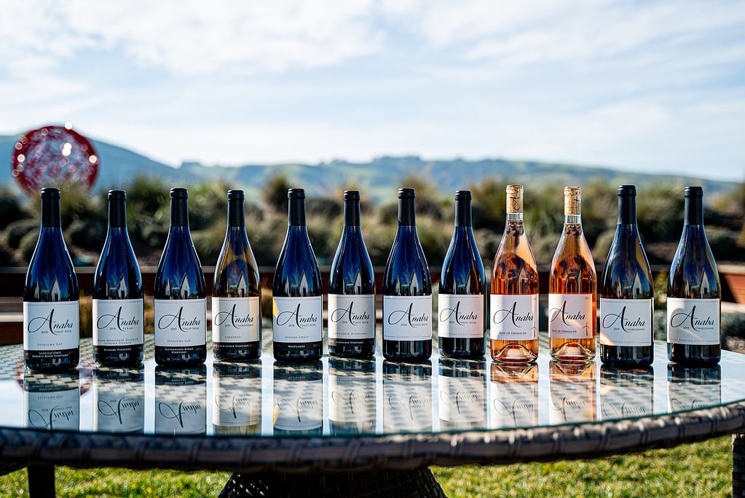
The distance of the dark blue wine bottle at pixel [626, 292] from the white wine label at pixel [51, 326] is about 0.95 m.
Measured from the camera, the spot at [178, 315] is 1.51 m away.
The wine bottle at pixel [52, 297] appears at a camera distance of 1.54 m.
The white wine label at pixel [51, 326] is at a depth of 1.48 m.
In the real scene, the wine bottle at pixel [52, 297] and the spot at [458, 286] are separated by 0.69 m, point to point.
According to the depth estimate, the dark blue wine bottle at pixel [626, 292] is 1.54 m from the camera.
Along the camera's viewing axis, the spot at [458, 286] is 1.61 m out.
